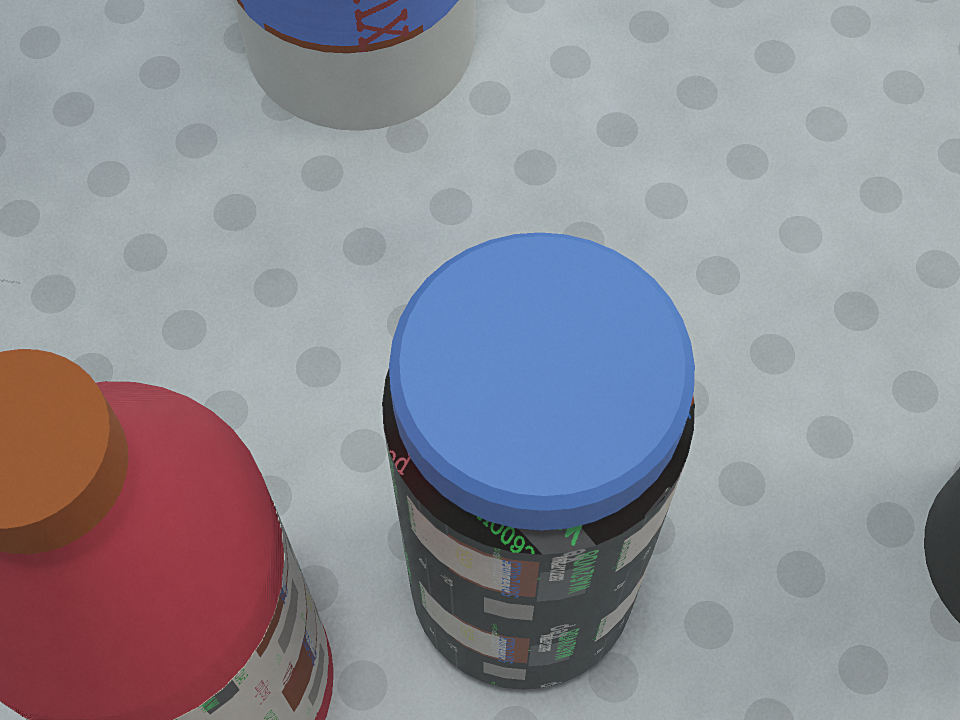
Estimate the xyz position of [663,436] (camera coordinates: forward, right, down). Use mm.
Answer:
(251, 33, 14)

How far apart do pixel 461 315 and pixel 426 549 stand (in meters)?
0.06

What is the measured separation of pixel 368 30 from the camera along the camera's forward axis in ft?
1.33

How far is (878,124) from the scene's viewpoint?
45.2 cm

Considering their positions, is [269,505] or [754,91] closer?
[269,505]

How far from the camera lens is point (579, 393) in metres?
0.26

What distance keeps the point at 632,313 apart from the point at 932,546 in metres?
0.17

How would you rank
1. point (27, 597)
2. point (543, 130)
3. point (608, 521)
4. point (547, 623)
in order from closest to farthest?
point (27, 597) < point (608, 521) < point (547, 623) < point (543, 130)

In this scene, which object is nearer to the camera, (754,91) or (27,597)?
(27,597)

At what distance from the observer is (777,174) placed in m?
0.45

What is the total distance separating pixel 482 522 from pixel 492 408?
2.3cm

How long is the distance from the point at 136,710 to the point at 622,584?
0.349 feet

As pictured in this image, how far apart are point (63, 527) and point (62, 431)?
0.59 inches

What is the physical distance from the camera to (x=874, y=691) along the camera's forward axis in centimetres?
37.7

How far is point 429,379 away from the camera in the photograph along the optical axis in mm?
256

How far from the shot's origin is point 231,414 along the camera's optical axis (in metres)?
0.41

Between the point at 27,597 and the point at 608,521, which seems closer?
the point at 27,597

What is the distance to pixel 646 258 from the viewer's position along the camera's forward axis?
432 mm

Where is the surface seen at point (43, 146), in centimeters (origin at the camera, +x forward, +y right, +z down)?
(44.9, -13.8, -6.8)

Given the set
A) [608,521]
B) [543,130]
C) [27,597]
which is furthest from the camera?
[543,130]

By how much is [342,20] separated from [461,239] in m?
0.08

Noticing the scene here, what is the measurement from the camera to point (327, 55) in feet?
1.37

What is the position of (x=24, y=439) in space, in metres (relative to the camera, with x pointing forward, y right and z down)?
(0.219, -0.071, 0.012)
